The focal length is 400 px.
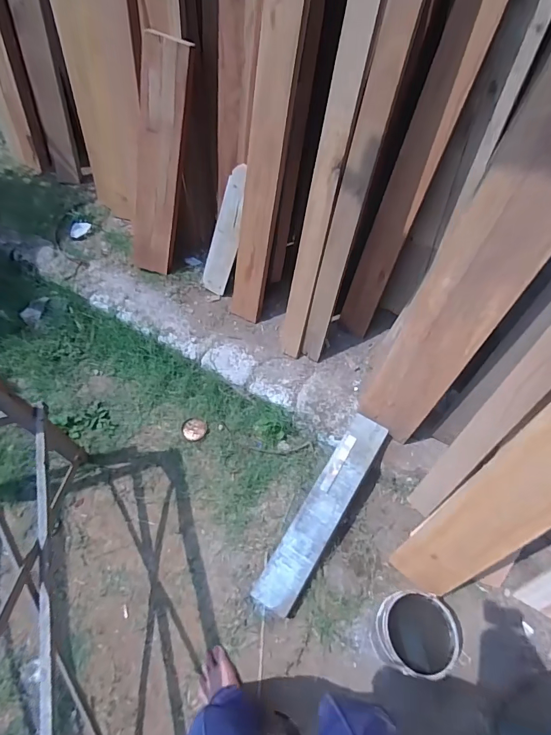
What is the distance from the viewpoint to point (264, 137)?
1.23 metres

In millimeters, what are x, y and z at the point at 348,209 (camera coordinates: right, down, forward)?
(219, -472, 1191)

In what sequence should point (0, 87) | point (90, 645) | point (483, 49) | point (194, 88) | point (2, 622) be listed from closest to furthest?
point (2, 622) < point (483, 49) < point (90, 645) < point (194, 88) < point (0, 87)

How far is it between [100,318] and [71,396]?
1.186 feet

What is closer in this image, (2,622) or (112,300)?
(2,622)

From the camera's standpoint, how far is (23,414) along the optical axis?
1.10 m

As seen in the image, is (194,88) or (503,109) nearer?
(503,109)

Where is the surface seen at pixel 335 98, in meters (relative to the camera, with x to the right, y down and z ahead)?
(0.159, -0.715, 1.058)

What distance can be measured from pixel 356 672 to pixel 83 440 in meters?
1.15

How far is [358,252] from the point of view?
140.1cm

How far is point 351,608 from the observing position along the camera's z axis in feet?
3.81

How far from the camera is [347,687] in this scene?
3.523ft

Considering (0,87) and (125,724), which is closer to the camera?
(125,724)

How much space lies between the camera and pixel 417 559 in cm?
116.2

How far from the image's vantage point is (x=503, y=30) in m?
1.01

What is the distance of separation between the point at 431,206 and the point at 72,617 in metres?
1.71

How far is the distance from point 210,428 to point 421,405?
0.75 m

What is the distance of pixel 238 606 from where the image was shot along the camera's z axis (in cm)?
115.8

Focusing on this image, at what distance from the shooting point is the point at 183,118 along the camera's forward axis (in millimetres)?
1394

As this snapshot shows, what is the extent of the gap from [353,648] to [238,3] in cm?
190.8

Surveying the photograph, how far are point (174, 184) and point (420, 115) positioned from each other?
2.950 ft

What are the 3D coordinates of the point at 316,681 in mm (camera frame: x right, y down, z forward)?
(106, 816, 1035)

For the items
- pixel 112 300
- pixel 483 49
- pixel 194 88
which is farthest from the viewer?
pixel 112 300
